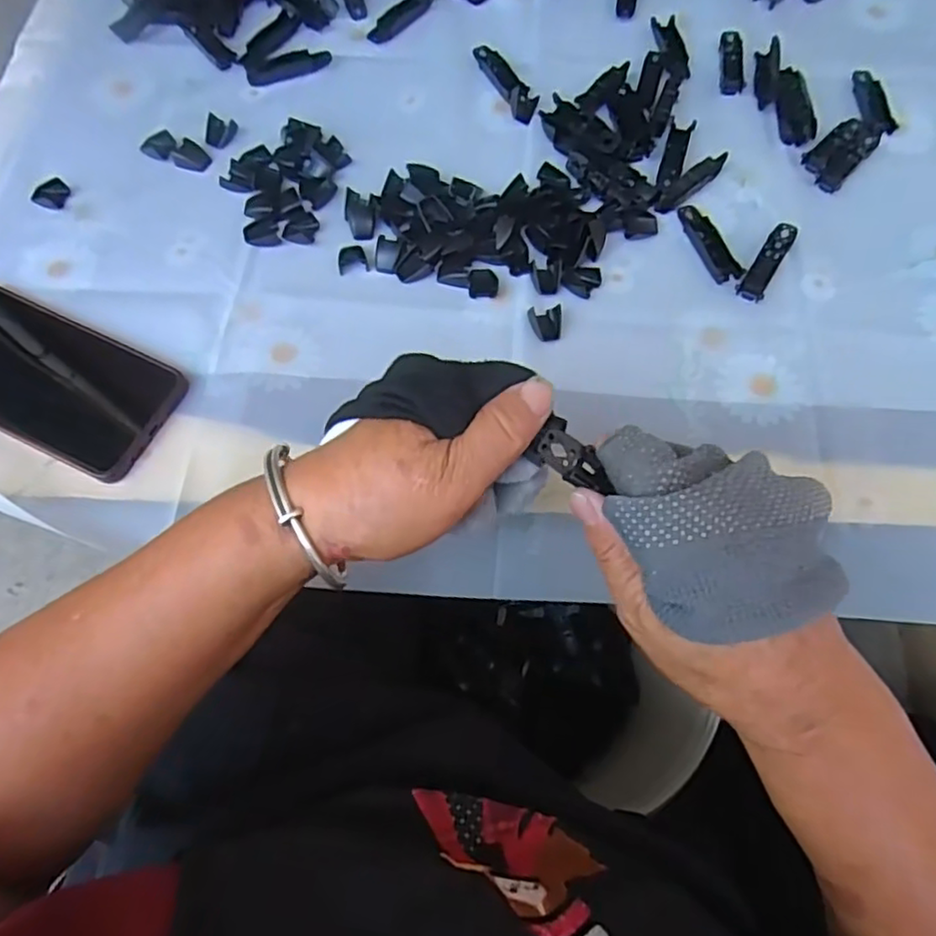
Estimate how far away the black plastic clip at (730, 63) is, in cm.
50.1
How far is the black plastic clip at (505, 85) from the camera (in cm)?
49.6
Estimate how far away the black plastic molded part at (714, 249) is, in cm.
43.5
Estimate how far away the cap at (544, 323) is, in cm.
41.2
